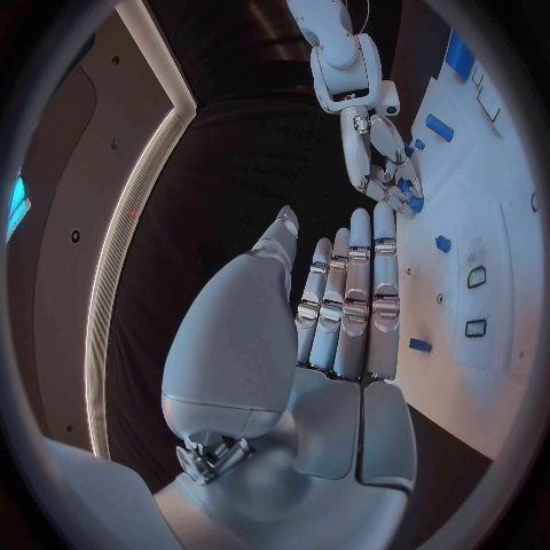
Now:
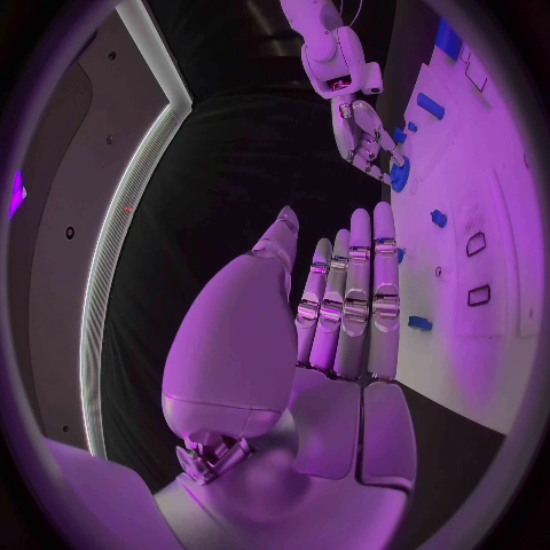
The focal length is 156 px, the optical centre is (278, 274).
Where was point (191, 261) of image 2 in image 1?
[197, 268]
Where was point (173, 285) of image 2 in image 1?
[179, 291]
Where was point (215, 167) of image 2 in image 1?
[220, 174]
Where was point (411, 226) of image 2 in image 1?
[416, 246]
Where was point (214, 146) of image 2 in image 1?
[219, 151]
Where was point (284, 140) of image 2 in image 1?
[289, 147]
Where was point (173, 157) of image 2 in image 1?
[178, 162]
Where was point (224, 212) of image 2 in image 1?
[229, 220]
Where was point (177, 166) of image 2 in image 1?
[181, 171]
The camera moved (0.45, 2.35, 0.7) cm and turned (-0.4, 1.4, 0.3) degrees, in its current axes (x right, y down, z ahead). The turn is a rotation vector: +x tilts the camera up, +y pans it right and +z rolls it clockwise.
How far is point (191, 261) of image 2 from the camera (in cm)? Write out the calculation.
Same point in image 1: (197, 268)
Lens distortion: too large to triangulate
Depth ≈ 68.6 cm
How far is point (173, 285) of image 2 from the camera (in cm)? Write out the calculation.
Same point in image 1: (179, 291)
Lens distortion: too large to triangulate
Depth ≈ 69.0 cm
